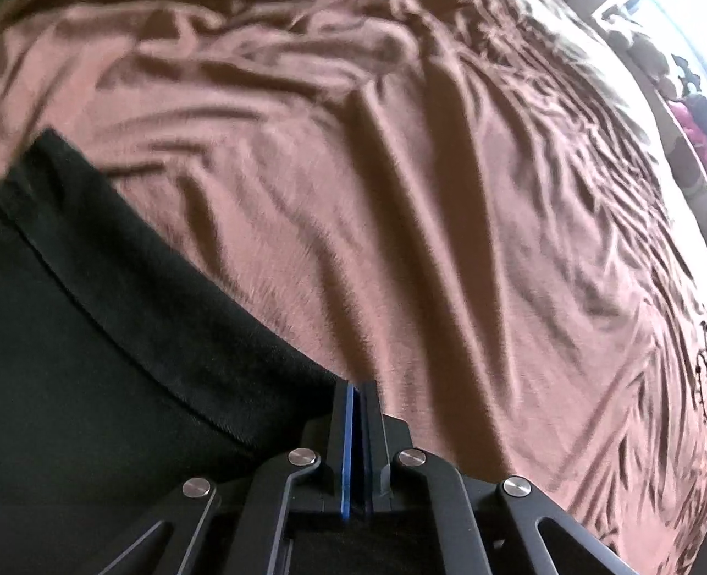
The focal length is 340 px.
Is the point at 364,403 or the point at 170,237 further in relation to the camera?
the point at 170,237

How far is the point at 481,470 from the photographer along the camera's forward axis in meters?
0.147

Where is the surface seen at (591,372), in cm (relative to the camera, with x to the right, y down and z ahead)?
(18.9, 6.6, 21.4)

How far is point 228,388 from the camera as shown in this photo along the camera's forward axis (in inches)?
4.18

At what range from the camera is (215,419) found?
102 mm

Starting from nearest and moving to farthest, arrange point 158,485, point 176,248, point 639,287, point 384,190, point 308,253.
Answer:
1. point 158,485
2. point 176,248
3. point 308,253
4. point 384,190
5. point 639,287

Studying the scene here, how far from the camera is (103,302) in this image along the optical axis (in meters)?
0.101

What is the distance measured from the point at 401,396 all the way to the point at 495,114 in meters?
0.247

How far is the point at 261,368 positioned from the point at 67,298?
0.277 ft

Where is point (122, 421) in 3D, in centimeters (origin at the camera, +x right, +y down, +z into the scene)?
(-7.8, 4.5, 8.8)

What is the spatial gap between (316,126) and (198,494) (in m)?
0.197

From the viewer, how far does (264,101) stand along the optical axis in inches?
7.18

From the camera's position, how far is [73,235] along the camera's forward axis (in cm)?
10.3

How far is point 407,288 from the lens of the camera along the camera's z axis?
17.1 centimetres

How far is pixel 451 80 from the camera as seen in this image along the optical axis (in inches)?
9.02

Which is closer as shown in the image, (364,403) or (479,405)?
(364,403)

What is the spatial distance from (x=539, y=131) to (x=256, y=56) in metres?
0.258

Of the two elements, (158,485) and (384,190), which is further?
(384,190)

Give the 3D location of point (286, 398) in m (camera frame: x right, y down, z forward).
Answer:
(-0.023, 0.038, 0.112)

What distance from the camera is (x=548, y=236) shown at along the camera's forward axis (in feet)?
0.752

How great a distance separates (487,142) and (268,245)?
0.598 ft

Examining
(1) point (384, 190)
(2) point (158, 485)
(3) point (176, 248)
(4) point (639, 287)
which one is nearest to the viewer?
(2) point (158, 485)

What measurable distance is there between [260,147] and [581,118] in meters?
0.508
